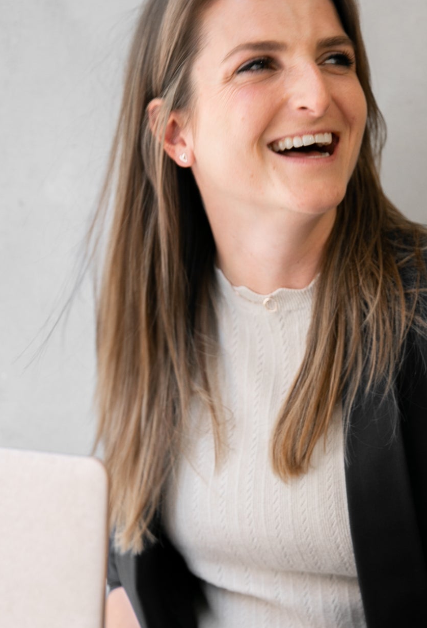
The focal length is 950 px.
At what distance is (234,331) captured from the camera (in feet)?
4.43

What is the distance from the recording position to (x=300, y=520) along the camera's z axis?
1172mm

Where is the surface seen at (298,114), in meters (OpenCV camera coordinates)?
(0.11, -0.26, 1.24)

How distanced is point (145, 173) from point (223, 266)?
7.9 inches

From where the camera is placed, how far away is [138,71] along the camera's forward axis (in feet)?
4.70

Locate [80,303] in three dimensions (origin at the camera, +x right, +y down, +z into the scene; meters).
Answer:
(-0.24, -0.02, 1.75)

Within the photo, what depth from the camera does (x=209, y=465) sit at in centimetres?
129

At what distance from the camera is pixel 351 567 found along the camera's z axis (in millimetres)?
1150

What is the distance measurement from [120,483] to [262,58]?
0.62m

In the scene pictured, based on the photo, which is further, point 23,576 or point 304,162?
point 304,162

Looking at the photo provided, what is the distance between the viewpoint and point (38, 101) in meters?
1.71

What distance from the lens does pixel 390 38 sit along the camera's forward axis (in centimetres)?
162

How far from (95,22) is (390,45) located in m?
0.51

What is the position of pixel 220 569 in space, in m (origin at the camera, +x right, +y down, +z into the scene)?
(0.01, 0.35, 1.27)

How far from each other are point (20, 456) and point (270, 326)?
0.64 meters

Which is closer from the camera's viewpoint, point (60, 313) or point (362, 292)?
point (362, 292)

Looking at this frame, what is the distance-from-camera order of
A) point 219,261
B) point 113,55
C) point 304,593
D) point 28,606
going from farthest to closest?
point 113,55
point 219,261
point 304,593
point 28,606

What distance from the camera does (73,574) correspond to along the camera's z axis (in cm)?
68

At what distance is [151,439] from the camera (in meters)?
1.35

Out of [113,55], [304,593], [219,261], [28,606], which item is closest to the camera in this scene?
[28,606]

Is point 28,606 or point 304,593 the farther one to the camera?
point 304,593

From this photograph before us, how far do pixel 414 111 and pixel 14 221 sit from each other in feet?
2.38

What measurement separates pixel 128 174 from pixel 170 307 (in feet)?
0.72
